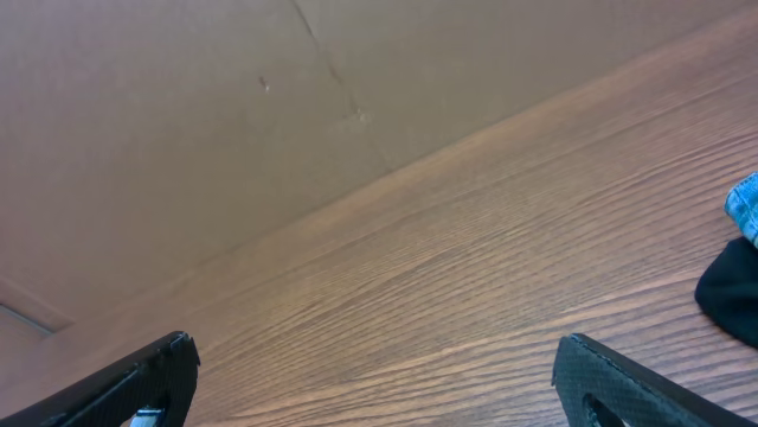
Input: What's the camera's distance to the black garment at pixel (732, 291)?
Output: 0.217 meters
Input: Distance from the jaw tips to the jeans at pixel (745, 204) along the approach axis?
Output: 0.138 meters
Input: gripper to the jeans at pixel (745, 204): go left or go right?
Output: right
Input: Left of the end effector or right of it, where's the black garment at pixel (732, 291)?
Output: right
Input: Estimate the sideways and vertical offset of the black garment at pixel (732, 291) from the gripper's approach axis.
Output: right by 0.203 meters, down by 0.060 meters
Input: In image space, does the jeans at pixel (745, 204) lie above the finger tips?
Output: yes
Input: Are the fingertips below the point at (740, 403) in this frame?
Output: no
